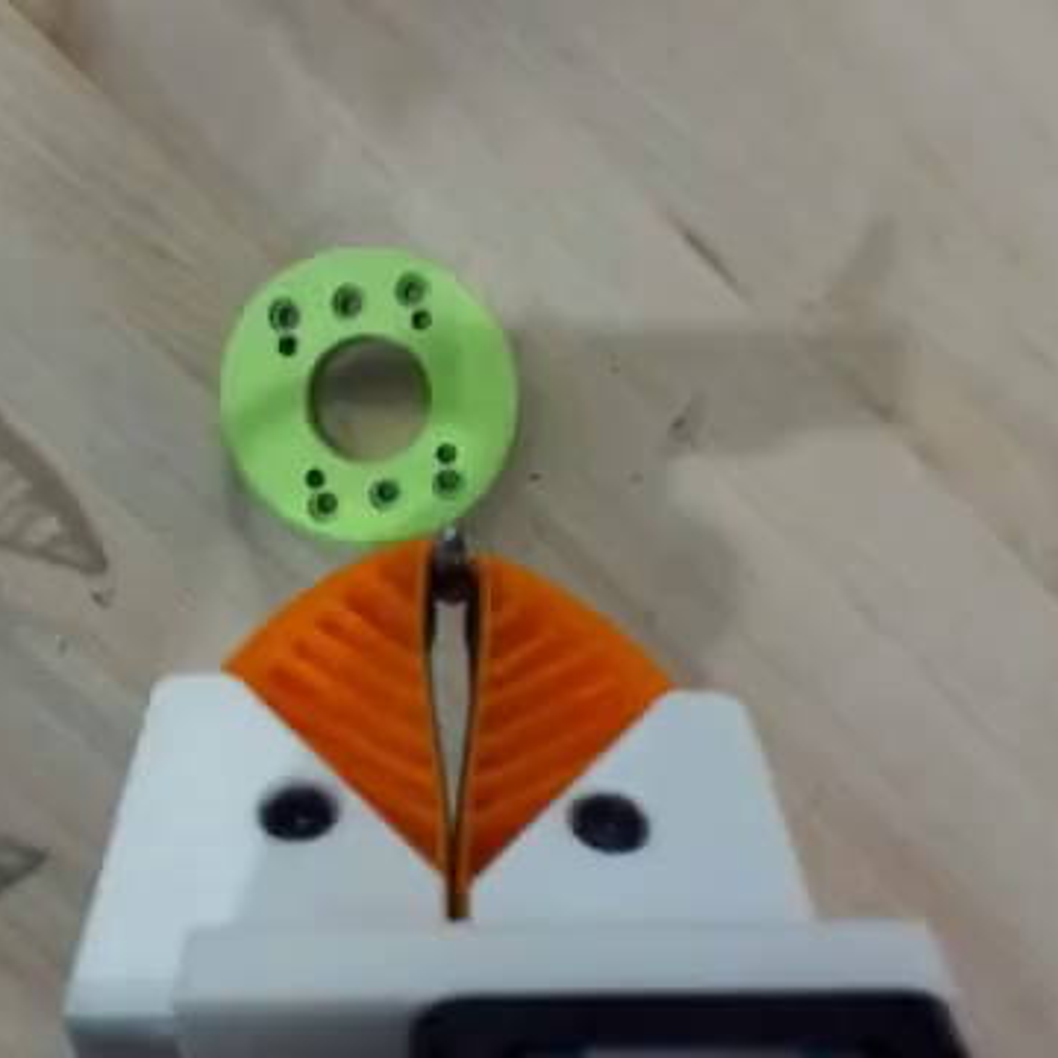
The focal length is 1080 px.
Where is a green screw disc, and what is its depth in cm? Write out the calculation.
Location: (371, 398)
Edge pixels: (221, 396), (515, 396)
Size in pixels = 515 - 221 = 294 px
True size ≈ 8.7 cm
Depth = focal length · true size / size in pixels = 1080 · 8.7 / 294 = 32.0 cm
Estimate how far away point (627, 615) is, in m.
0.347
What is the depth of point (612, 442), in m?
0.339
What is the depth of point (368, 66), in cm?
32.3
